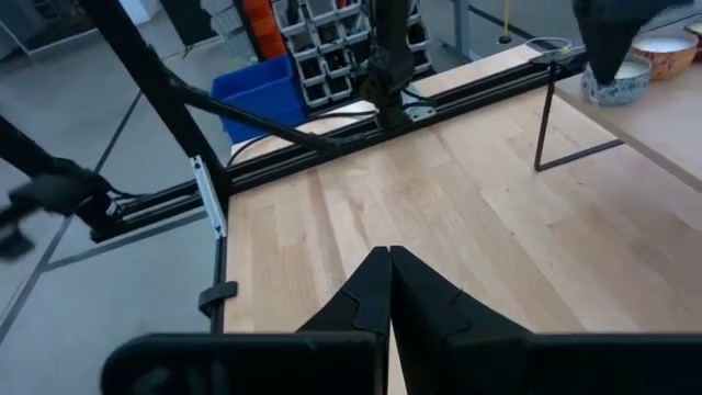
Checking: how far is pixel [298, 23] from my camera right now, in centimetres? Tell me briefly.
Pixel [298, 23] has a depth from the camera of 206.9 cm.
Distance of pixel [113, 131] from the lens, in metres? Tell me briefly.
Looking through the camera, pixel [113, 131] is about 3.184 m away.
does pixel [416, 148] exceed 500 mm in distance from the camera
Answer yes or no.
Yes
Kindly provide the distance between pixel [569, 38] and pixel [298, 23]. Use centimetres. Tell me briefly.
The Euclidean distance from pixel [569, 38] to pixel [298, 23] measures 190.1 cm.
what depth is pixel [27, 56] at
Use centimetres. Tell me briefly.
The distance between the lens and pixel [27, 56] is 528.1 cm.
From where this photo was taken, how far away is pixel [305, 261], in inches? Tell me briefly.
Looking through the camera, pixel [305, 261] is about 21.2 in away.
